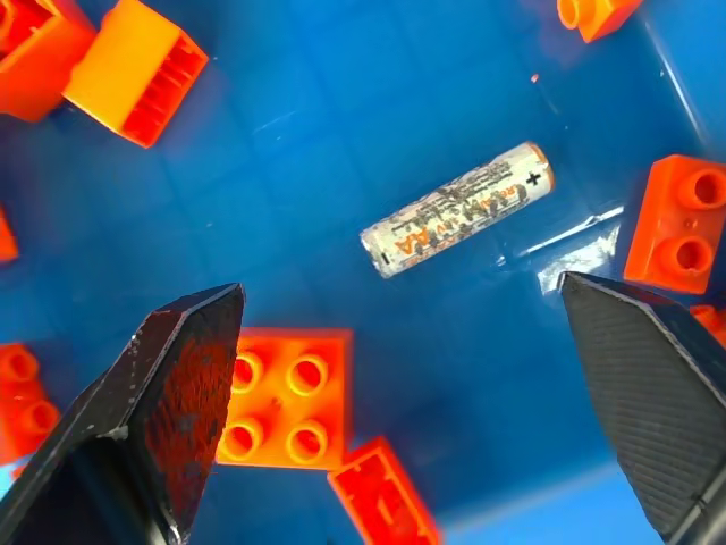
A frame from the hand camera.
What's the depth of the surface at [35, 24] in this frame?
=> approximately 4.4 inches
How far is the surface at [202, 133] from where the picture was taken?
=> approximately 5.1 inches
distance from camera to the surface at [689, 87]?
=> approximately 4.5 inches
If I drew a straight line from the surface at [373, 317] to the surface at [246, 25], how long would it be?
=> approximately 3.6 inches
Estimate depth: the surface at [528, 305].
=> approximately 4.7 inches
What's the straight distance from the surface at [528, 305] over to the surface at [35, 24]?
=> approximately 5.7 inches
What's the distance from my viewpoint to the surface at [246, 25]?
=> approximately 5.0 inches
